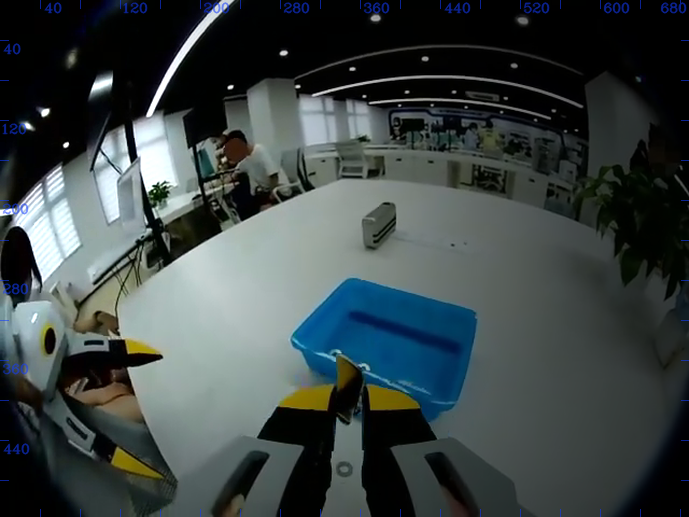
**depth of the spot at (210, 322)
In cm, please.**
32.0cm

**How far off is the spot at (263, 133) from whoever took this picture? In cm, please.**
303.3cm

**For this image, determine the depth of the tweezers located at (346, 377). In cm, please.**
9.2cm

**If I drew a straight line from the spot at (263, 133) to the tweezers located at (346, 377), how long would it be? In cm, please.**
401.6cm

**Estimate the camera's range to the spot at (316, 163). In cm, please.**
290.8cm

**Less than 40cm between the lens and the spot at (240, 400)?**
yep

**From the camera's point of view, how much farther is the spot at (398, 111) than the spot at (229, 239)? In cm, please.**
436.0cm

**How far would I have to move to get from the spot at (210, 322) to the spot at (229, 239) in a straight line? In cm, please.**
36.4cm

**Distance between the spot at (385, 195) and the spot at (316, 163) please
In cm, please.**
252.9cm

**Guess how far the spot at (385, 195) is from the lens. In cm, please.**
79.3cm

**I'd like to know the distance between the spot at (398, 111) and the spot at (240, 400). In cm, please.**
679.1cm

